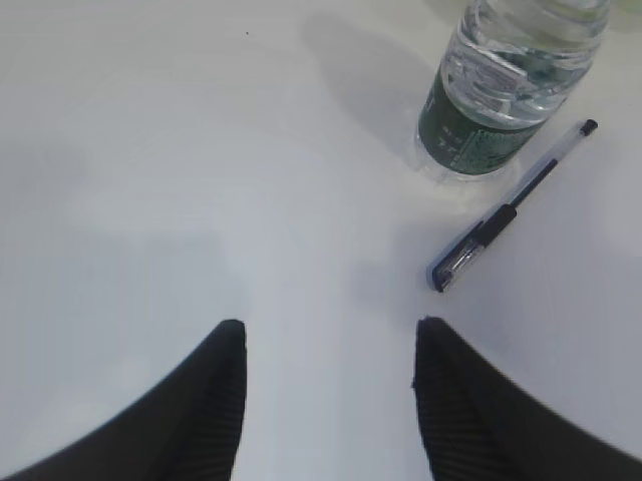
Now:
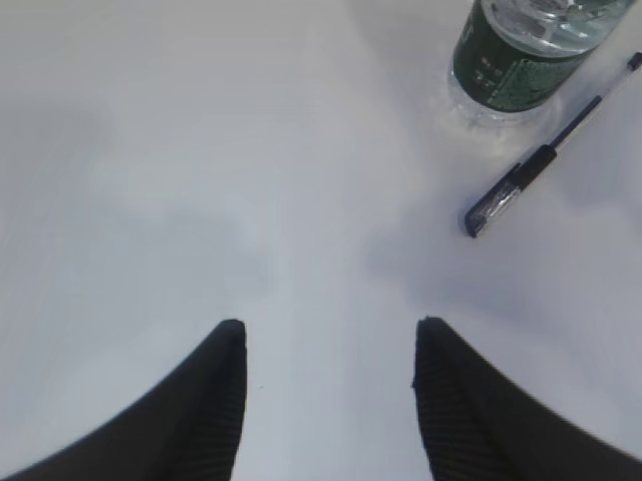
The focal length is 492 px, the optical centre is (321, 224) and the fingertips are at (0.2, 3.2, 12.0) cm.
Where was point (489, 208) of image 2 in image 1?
[455, 264]
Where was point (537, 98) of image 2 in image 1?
[495, 163]
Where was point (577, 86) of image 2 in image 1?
[534, 150]
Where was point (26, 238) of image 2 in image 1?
out of view
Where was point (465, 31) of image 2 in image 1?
[428, 102]
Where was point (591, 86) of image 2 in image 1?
[547, 150]
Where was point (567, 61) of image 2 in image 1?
[520, 132]
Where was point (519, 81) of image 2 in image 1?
[477, 148]
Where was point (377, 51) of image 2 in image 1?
[348, 114]
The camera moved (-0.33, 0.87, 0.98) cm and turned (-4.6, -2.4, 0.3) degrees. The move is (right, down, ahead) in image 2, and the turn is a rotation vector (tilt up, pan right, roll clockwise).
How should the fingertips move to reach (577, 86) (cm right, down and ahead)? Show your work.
Same point in image 1: (534, 150)
Lens distortion: small, but the parallax is too slight for a reliable depth
Estimated depth ≈ 29.6 cm
Right of the camera ≈ 15.2 cm
Down from the camera ≈ -8.2 cm
From the fingertips = (right, down, depth) - fingertips = (15.2, -8.2, 29.6) - (0.2, 3.2, 12.0) = (15.0, -11.4, 17.6) cm
If I closed now, would that point be between the fingertips? no
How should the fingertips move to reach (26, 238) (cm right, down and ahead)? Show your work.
Same point in image 1: out of view, so can't triangulate
Estimated depth ≈ 29.1 cm
Right of the camera ≈ -17.2 cm
Down from the camera ≈ 0.9 cm
From the fingertips = (right, down, depth) - fingertips = (-17.2, 0.9, 29.1) - (0.2, 3.2, 12.0) = (-17.4, -2.3, 17.1) cm
If I closed now, would that point be between the fingertips? no
